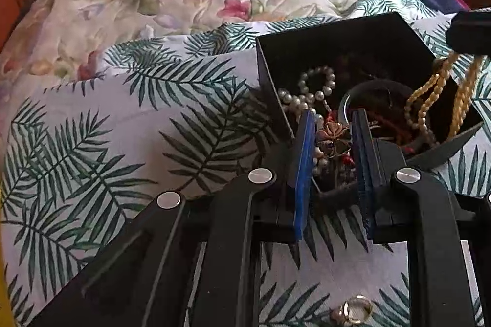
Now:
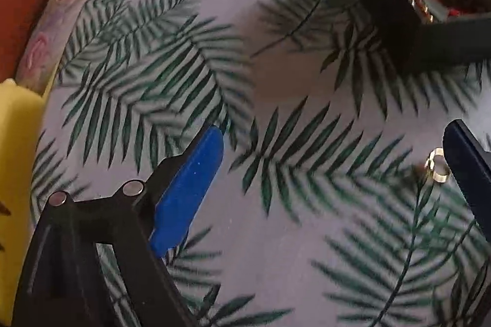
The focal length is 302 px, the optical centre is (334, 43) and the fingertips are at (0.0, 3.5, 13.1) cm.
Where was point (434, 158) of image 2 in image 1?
[350, 305]
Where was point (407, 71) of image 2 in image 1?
[318, 213]
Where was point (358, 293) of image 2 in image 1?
out of view
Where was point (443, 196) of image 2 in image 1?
out of view
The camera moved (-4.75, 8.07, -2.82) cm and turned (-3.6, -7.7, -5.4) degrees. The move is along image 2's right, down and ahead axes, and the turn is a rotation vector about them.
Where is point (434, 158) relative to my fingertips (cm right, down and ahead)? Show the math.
Match in image 1: (350, 305)
Lens distortion: too large to triangulate
Depth by eye ≈ 17.3 cm
Right of the camera ≈ 6.3 cm
Down from the camera ≈ 7.3 cm
From the fingertips = (right, down, depth) - fingertips = (6.3, 7.3, 17.3) - (0.0, 3.5, 13.1) = (6.3, 3.8, 4.2) cm
Would the fingertips close on that exact spot? no
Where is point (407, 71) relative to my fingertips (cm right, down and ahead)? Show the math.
Match in image 1: (318, 213)
Lens distortion: too large to triangulate
Depth by eye ≈ 21.1 cm
Right of the camera = (x - centre x) · depth / focal length = (407 - 334) · 21.1 / 302 = 5.1 cm
Down from the camera = (y - centre y) · depth / focal length = (71 - 43) · 21.1 / 302 = 2.0 cm
From the fingertips = (right, down, depth) - fingertips = (5.1, 2.0, 21.1) - (0.0, 3.5, 13.1) = (5.1, -1.5, 8.0) cm
Would the fingertips close on that exact spot? no
